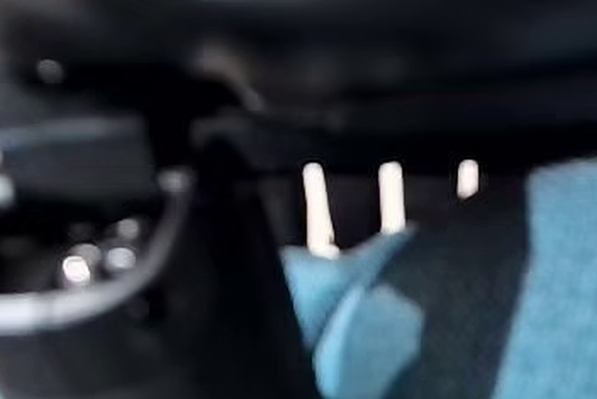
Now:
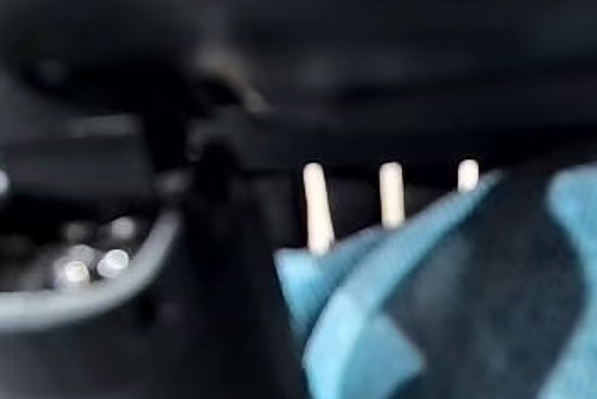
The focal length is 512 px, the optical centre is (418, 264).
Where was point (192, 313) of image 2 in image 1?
on the gripper
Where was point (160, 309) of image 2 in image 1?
on the gripper
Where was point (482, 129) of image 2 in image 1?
on the gripper
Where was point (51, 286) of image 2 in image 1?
moved
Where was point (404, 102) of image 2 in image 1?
on the gripper
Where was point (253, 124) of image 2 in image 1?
on the gripper
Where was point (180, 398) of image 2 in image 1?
on the gripper
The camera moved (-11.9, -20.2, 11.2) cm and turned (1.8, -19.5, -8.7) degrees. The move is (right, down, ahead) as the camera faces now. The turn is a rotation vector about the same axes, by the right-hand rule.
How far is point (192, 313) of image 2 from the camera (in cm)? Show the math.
In image 1: it moves with the camera, so can't triangulate
Depth by eye: about 6.5 cm
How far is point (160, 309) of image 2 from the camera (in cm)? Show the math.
In image 1: it moves with the camera, so can't triangulate
Depth by eye: about 6.2 cm
